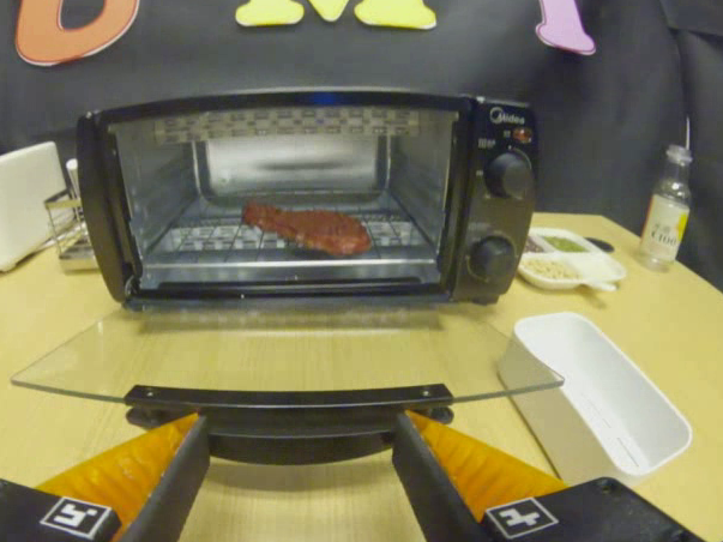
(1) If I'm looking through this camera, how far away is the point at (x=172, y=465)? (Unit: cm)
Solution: Looks like 9.5 centimetres.
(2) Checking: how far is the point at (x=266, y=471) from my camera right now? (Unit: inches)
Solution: Its depth is about 6.9 inches.
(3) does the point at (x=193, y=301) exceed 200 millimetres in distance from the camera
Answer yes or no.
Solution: yes
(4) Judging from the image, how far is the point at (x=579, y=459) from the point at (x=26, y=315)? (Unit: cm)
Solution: approx 46.0 centimetres
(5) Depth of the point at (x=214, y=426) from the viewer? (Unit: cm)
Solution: That's 13.6 centimetres.
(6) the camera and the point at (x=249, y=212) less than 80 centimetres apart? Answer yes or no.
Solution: yes
